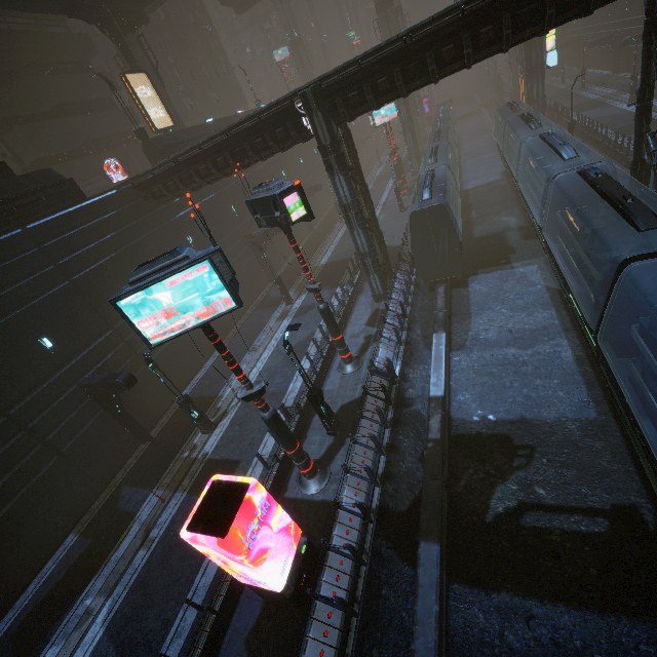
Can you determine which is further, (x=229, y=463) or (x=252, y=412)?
(x=252, y=412)

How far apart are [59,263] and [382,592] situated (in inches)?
780

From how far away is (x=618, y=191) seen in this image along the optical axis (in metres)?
10.9

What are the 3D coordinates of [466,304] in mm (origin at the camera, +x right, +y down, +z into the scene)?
(8222, -1437, 19562)

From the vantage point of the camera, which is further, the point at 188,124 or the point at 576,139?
the point at 188,124

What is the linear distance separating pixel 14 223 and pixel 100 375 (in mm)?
8128

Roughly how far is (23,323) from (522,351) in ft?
74.8

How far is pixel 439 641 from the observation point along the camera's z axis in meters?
8.20

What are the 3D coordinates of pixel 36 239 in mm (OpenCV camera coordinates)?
(-13996, -4255, 15742)

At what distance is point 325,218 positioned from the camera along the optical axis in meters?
43.7

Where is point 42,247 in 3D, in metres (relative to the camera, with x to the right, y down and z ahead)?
(-13.88, -3.91, 15.95)

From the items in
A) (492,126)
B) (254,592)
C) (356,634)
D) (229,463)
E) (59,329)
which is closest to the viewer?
(356,634)

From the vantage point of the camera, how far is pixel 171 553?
41.1ft

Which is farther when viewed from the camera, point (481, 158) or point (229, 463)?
point (481, 158)

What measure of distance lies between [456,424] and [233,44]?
302ft

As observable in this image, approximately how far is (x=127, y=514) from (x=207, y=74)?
5057 centimetres

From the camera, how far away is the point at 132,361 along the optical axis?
19.1 meters

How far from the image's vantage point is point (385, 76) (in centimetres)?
1384

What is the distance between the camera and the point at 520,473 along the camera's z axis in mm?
11141

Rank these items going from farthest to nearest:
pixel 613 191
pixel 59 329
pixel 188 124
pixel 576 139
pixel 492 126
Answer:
pixel 492 126 > pixel 188 124 > pixel 576 139 > pixel 59 329 > pixel 613 191

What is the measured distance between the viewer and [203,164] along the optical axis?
62.7ft

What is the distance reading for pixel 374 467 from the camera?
11977 millimetres

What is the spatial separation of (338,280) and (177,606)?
21136 millimetres
